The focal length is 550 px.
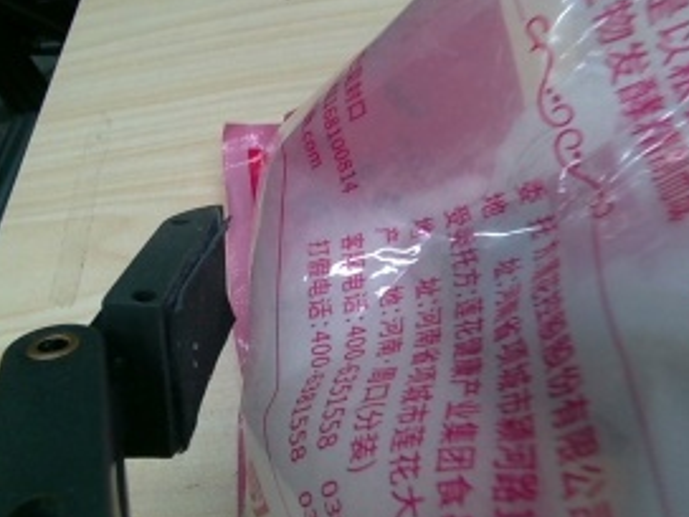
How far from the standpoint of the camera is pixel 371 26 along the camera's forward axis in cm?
22.3

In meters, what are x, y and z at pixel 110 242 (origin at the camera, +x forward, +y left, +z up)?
(0.177, 0.077, 0.005)

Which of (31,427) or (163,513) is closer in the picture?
(31,427)

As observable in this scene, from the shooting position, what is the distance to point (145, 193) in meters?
0.187

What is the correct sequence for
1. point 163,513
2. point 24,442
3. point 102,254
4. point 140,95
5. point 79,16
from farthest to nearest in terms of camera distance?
point 79,16
point 140,95
point 102,254
point 163,513
point 24,442

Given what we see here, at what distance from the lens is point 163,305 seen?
0.076 m

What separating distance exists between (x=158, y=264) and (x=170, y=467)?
7.0cm

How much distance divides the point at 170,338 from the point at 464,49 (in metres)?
0.068

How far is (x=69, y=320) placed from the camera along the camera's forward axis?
161 millimetres

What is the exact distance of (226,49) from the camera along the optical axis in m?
0.228

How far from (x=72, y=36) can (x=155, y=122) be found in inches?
3.56

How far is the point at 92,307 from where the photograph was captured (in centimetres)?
16.3

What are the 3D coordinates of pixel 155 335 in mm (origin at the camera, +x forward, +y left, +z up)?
(76, 26, -11)

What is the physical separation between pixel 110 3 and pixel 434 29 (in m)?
0.232

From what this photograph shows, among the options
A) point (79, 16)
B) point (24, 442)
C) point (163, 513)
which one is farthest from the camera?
point (79, 16)

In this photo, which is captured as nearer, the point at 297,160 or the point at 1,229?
the point at 297,160

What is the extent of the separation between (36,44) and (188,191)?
1.370 metres

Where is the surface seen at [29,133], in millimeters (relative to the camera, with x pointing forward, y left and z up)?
(1223, 721, 287)

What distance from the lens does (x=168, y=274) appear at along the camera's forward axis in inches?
3.22

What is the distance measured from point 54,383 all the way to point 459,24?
0.274ft

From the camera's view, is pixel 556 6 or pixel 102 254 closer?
pixel 556 6

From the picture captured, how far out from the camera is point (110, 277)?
0.554ft

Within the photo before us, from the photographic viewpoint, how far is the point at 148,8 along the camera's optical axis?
25.8 cm
